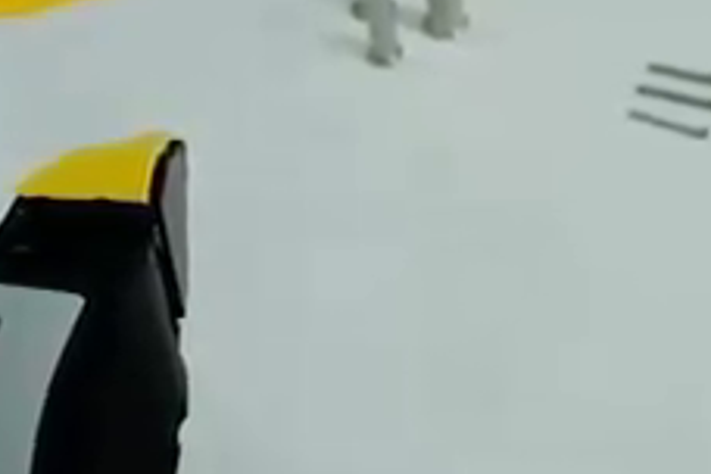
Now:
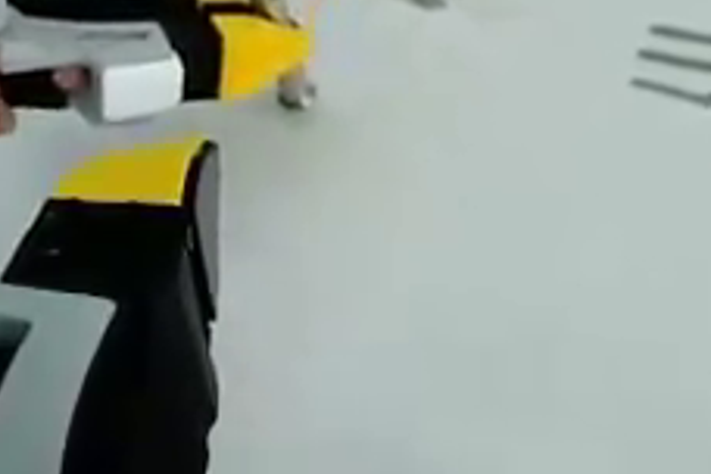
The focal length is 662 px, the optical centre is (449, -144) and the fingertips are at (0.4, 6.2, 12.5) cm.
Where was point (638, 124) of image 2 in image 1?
[635, 156]
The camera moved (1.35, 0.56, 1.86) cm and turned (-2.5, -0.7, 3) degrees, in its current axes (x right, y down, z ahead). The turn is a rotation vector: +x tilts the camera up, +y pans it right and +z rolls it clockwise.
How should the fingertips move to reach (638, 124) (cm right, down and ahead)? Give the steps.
Same point in image 1: (635, 156)
Lens distortion: too large to triangulate
Depth by eye ≈ 24.5 cm
Right of the camera ≈ 7.6 cm
Down from the camera ≈ 10.9 cm
From the fingertips = (right, down, depth) − fingertips = (7.6, 10.9, 24.5) − (0.4, 6.2, 12.5) = (7.2, 4.7, 12.0) cm
Between the fingers? no
